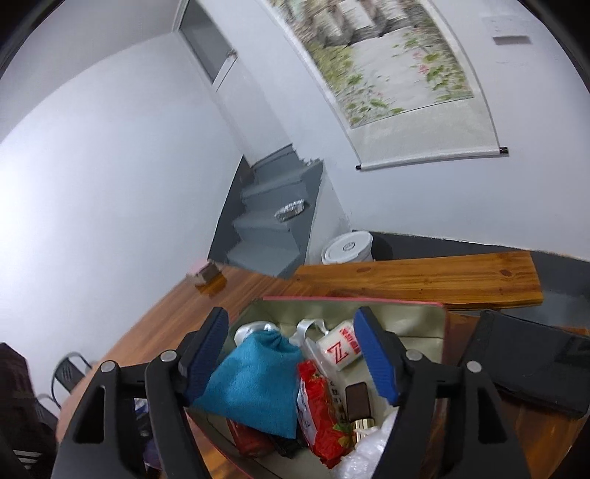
depth of the red crinkly snack packet located at (319,415)
Give it in m. Leave out the unit. -> 0.15
depth of the surface at (281,105)
Give it in m. Leave out the unit. -> 1.23
depth of the surface at (210,111)
Give it in m. Leave out the unit. -> 1.73
depth of the surface at (239,185)
Give it in m. Leave out the unit. -> 2.02
depth of the surface at (304,170)
Give it in m. Leave out the unit. -> 1.31
depth of the surface at (145,290)
Give it in m. Leave out the unit. -> 1.58
Which lies at a shorter distance from the camera: the surface at (378,164) or the surface at (311,416)? -> surface at (311,416)
